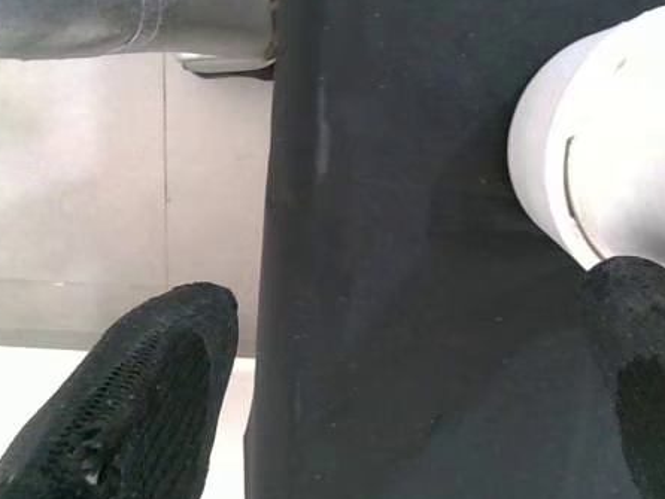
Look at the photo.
Q: Depth reading at pixel <161, 312> (inches)?
A: 3.4 in
Q: Depth to pixel <114, 154>, please. Measure in inches.
A: 34.2 in
Q: Let me know whether pixel <146, 362> is farther from the camera than 5 in.
A: no
Q: Camera distance of pixel <361, 195> (inches)?
A: 8.7 in
Q: Which is closer to the camera if you compare pixel <291, 462> and pixel <172, 189>?
A: pixel <291, 462>
Q: Tell me how far into the scene pixel <594, 197> sits, measured from the camera. Measure in inches.
A: 5.6 in
